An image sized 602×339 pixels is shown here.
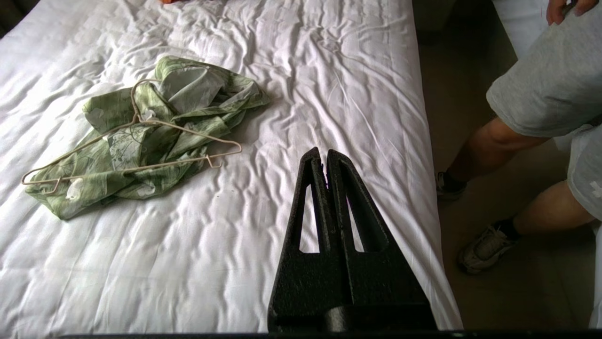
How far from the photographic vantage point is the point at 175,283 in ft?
1.634

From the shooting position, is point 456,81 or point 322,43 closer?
point 322,43

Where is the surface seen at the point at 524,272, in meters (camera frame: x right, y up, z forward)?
(0.803, -0.364, 1.081)

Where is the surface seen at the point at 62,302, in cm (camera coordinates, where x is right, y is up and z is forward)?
(-38.5, -20.9, 48.2)

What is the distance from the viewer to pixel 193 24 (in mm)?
897

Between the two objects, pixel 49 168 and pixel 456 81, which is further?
pixel 456 81

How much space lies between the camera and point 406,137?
67.5 centimetres

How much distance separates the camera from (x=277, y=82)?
759 mm

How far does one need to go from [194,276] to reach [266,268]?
12.1 centimetres

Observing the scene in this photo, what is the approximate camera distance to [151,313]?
477mm

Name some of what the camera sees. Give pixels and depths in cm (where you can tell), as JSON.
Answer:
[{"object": "light green flowered shirt", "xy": [140, 146], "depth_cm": 57.4}, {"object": "person", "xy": [541, 94]}, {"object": "thin cream wire hanger", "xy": [136, 167]}]

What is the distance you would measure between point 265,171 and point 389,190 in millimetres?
251

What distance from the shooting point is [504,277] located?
3.504ft

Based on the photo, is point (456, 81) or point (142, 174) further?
point (456, 81)

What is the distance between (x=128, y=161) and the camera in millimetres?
574

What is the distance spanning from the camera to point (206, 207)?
0.572 meters

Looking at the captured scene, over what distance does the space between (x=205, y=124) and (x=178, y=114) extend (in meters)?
0.061

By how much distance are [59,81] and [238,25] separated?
19.17 inches
